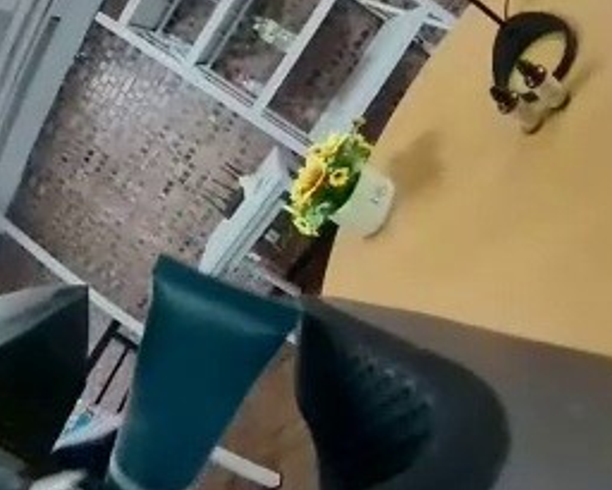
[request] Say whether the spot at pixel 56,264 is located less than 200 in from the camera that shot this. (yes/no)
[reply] yes
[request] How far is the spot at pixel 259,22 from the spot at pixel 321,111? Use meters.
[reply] 0.852 m
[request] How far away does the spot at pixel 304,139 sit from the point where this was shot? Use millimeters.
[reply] 2402 mm
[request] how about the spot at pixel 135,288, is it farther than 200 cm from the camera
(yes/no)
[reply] yes
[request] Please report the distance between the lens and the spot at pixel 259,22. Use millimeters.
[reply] 1622 mm
